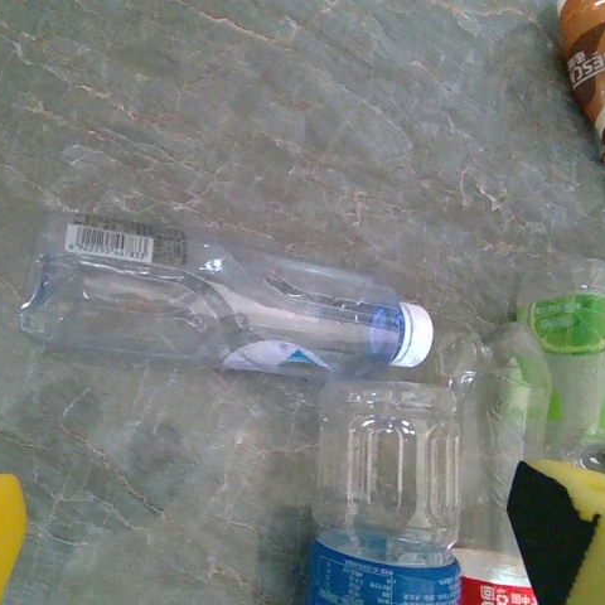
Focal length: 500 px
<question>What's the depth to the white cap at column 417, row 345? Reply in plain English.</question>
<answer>From the viewpoint of this photo, the white cap at column 417, row 345 is 239 mm away.</answer>
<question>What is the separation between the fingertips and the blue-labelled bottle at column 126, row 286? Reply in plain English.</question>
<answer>The gap between the jaw tips and the blue-labelled bottle at column 126, row 286 is about 110 mm.</answer>
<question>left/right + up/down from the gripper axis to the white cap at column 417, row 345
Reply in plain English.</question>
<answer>In the end effector's frame, pointing the fingers straight at the white cap at column 417, row 345 calls for a shift of 74 mm to the right and 50 mm down.</answer>
